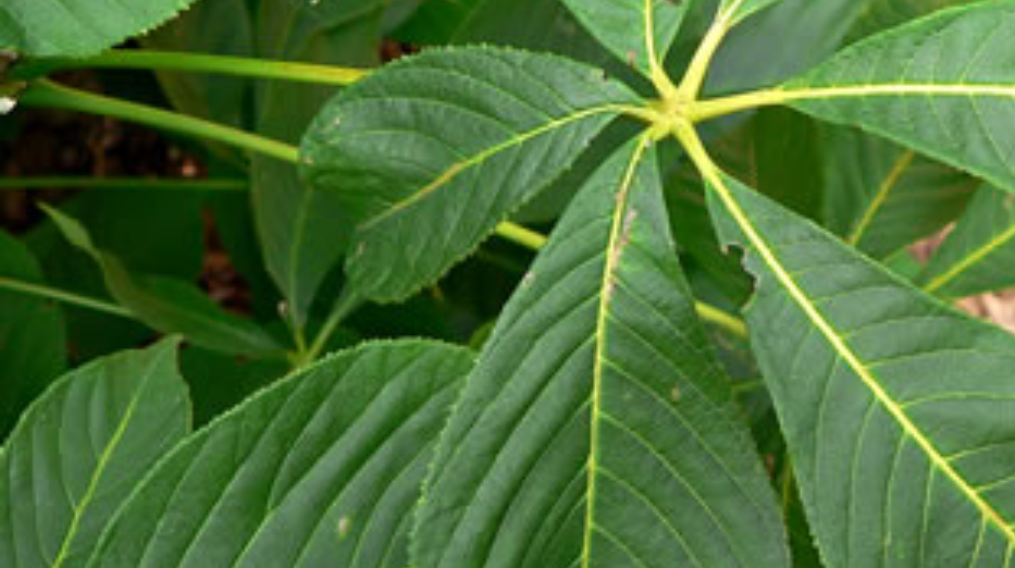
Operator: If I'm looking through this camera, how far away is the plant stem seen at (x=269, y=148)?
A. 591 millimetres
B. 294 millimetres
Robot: A. 591 millimetres
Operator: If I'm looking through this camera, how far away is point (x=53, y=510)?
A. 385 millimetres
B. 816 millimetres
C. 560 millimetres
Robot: C. 560 millimetres
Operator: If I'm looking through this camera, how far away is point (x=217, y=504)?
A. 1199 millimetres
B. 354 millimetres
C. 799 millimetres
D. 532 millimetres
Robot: D. 532 millimetres
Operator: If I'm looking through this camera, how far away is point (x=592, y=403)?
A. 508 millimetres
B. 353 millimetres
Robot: A. 508 millimetres
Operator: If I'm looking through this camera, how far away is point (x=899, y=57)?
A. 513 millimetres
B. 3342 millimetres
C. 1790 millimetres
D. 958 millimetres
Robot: A. 513 millimetres
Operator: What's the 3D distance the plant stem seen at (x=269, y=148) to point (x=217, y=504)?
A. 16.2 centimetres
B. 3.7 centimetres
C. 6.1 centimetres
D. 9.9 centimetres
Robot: D. 9.9 centimetres
